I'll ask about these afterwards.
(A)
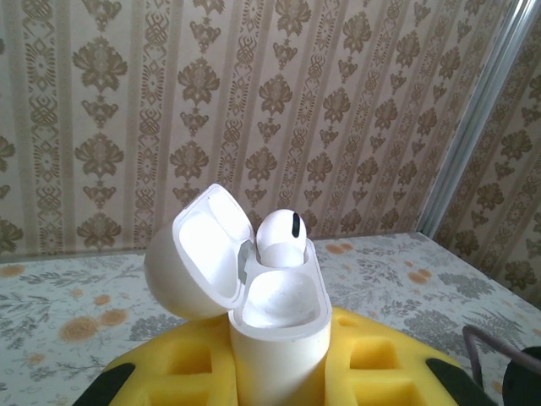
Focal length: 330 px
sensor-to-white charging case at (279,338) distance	59 mm.
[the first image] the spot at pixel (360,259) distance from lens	716 mm.
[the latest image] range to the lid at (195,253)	63 mm.
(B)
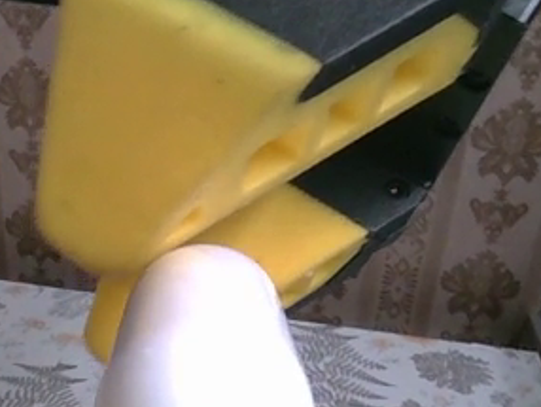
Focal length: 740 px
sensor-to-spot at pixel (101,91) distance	90 mm.
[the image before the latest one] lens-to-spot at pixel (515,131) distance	775 mm.
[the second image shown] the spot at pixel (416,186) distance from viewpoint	174 mm.
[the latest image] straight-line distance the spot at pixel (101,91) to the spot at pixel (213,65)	15 mm.
